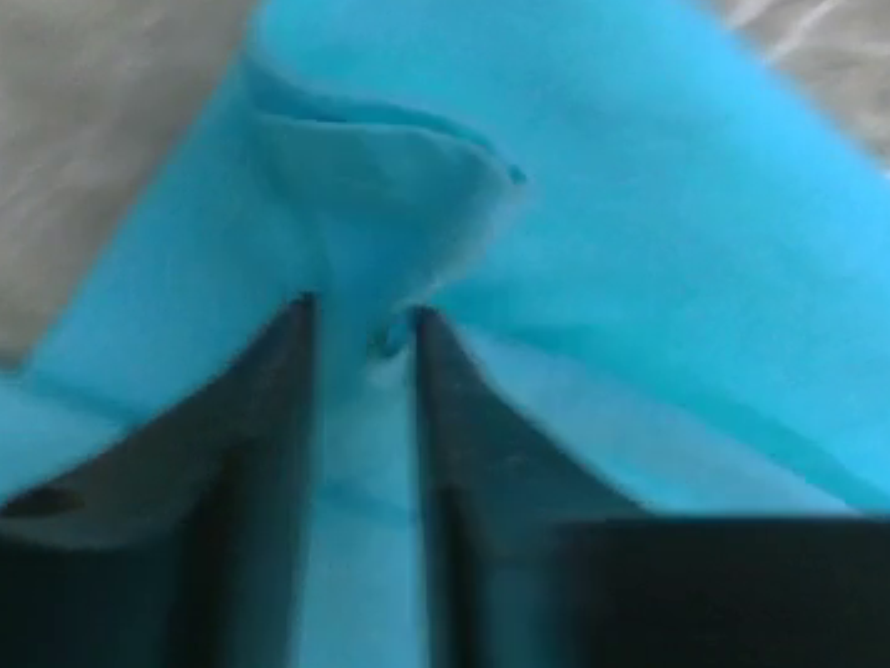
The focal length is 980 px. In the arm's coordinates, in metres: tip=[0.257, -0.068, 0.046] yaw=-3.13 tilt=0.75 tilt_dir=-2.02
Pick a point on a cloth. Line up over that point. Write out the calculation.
Cloth: pixel (474, 115)
Spot straight below the gripper: (304, 270)
Gap right in the image ≈ 0.032 m
Gap up in the image ≈ 0.027 m
Image right, in the arm's axes = (cos(yaw), sin(yaw)) = (cos(-3.13), sin(-3.13)) = (-1.000, -0.012)
Image up, in the arm's axes = (-sin(yaw), cos(yaw)) = (0.012, -1.000)
Move = gap right * image right + gap up * image up = 0.032 * (-1.000, -0.012) + 0.027 * (0.012, -1.000) = (-0.032, -0.027) m
Target = tip + move = (0.257, -0.068) + (-0.032, -0.027) = (0.225, -0.095) m
Length of the move = sqrt((-0.032)^2 + (-0.027)^2) = 0.042 m
Lined up already (within 0.02 m)? 0.042 >= 0.02, so no
